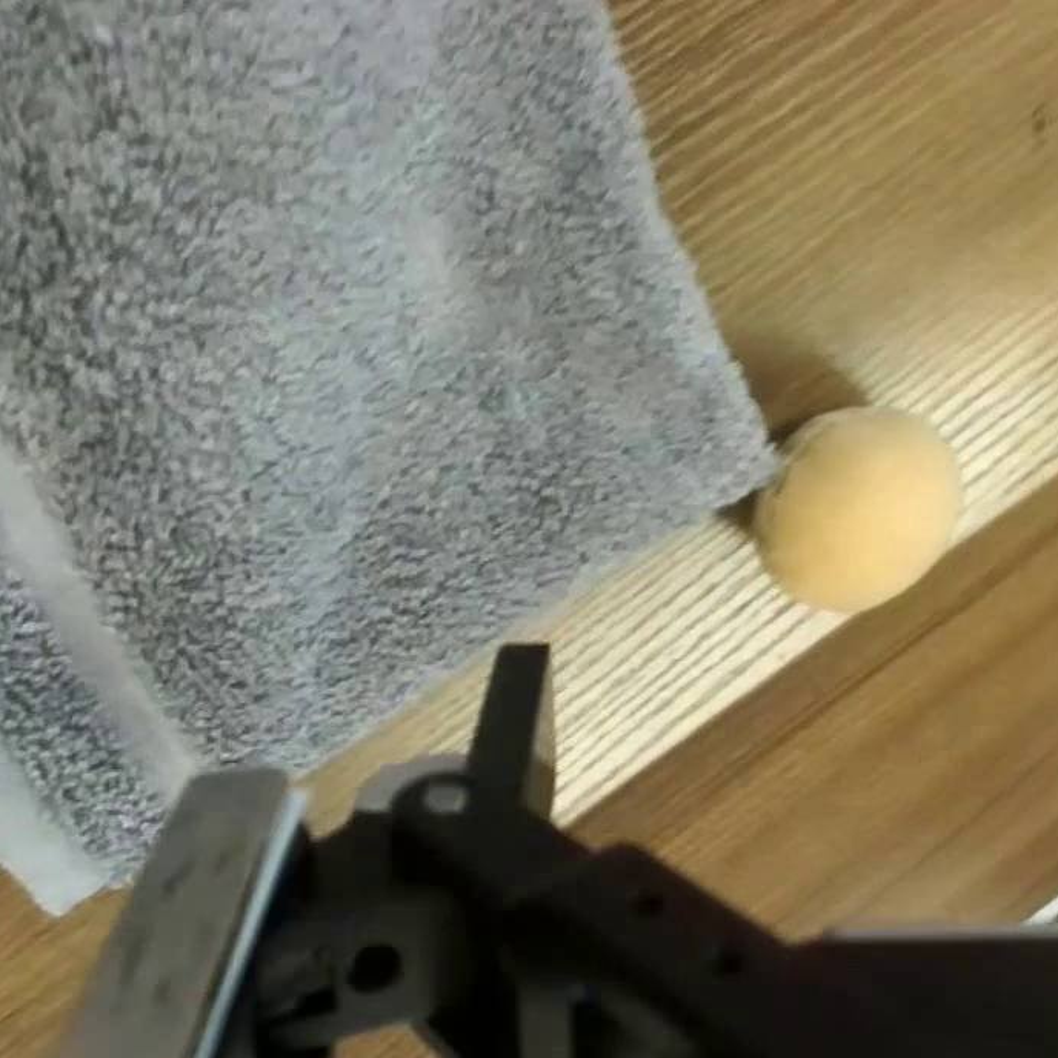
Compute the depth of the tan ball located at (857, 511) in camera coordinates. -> 253 mm
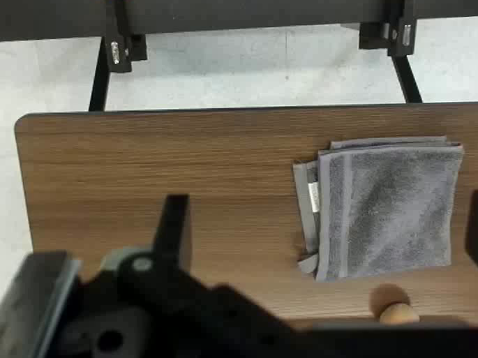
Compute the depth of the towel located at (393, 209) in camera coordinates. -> 598 mm
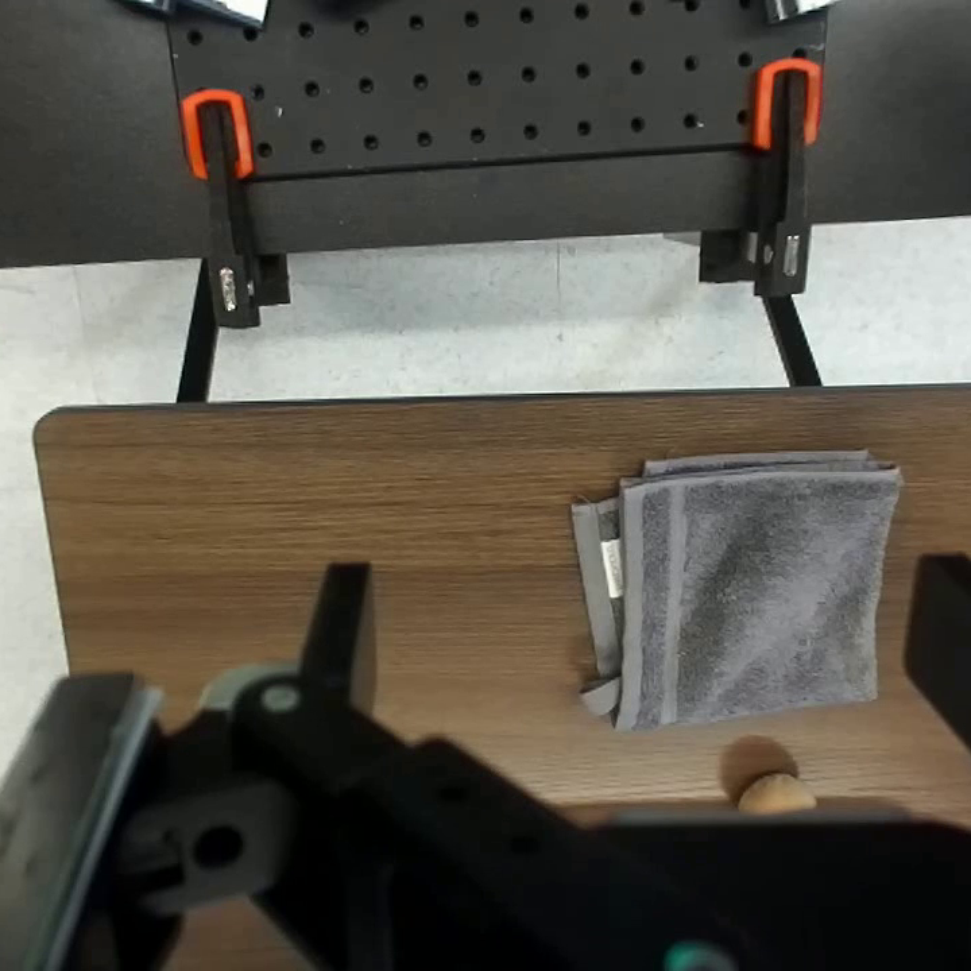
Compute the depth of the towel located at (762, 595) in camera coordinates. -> 600 mm
